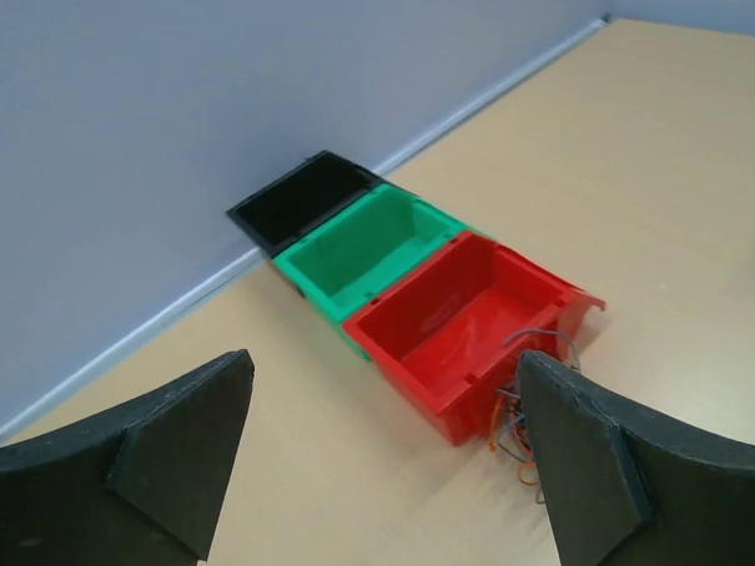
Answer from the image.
Query: In the approach direction, what's the distance between the fingertips and the green bin at (363,249)?
Result: 29.3 cm
Query: how far in front of the tool tip is the red bin at (462,327), along the approach
Result: 19.2 cm
Query: left or right of the jaws: the green bin at (363,249)
Result: left
Query: Is the red bin at (462,327) rightward of where the gripper currently is?
Result: yes
